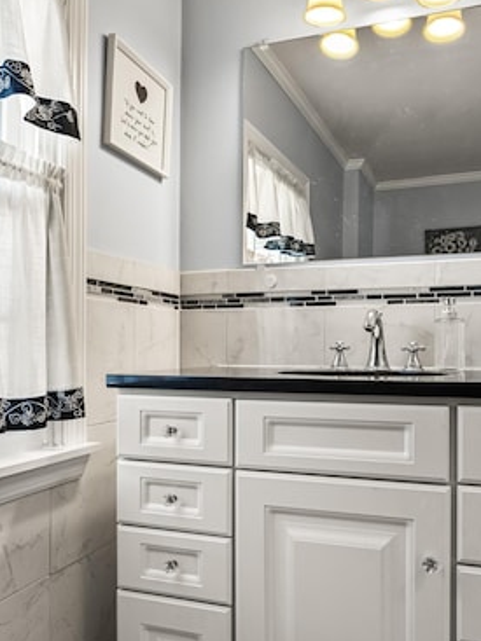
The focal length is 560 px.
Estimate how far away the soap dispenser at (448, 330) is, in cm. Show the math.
Endpoints: (448, 298), (450, 369)
Physical span ≈ 21.6 cm
Span in the image = √((450 - 448)² + (369 - 298)²) = 71 px
Depth = focal length · physical span / span in the image = 560 · 21.6 / 71 = 170.4 cm
